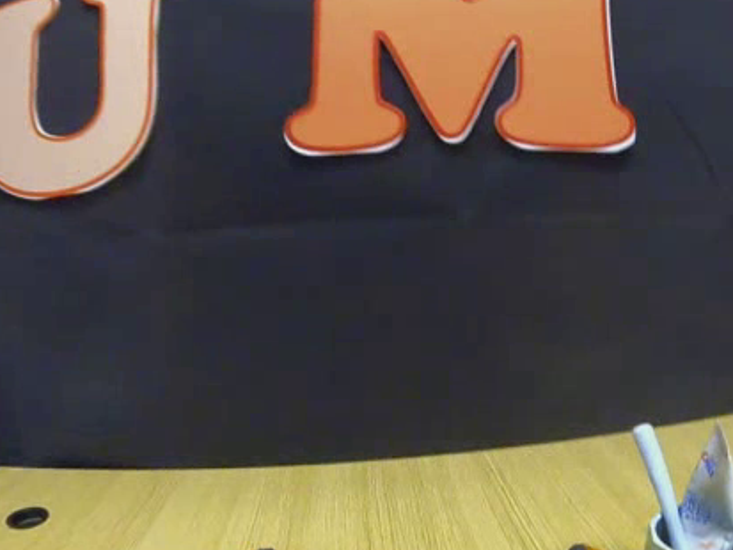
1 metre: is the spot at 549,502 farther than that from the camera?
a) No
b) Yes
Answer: a) No
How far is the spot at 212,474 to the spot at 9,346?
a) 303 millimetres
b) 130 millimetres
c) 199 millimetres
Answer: a) 303 millimetres
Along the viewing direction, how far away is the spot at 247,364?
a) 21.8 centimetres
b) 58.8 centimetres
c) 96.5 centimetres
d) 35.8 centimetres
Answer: b) 58.8 centimetres
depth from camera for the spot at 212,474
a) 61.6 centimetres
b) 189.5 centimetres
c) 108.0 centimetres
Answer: a) 61.6 centimetres
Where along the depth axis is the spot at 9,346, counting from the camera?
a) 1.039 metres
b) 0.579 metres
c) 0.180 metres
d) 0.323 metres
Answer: b) 0.579 metres
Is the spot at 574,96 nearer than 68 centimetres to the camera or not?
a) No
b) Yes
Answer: b) Yes
